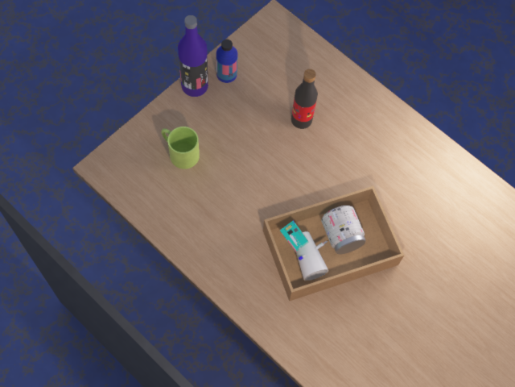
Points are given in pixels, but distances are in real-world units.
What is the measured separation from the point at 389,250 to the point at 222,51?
69.2 cm

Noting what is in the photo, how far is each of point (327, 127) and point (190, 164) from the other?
39.6 cm

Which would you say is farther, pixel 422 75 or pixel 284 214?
pixel 422 75

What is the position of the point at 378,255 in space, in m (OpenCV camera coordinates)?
(0.313, 0.159, 2.030)

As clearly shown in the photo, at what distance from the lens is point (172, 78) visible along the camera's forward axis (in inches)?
122.24

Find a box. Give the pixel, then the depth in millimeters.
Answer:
(294,236), 1950 millimeters

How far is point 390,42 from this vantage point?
3.217 meters

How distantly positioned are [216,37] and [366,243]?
1453mm

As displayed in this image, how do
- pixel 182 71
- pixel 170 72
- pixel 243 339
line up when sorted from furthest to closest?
pixel 170 72, pixel 243 339, pixel 182 71

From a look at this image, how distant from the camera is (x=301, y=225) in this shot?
205.5 centimetres

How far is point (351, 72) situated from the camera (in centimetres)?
225.8

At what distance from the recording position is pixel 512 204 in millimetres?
2107

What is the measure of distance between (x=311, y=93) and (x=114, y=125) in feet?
3.917

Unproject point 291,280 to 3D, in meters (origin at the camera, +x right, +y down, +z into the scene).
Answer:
(0.087, 0.221, 1.992)

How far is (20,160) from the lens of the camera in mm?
2932

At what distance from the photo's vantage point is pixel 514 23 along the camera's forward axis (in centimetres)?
328.0

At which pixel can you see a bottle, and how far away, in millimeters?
(193, 60), 2039 millimeters

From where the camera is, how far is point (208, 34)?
3198 millimetres
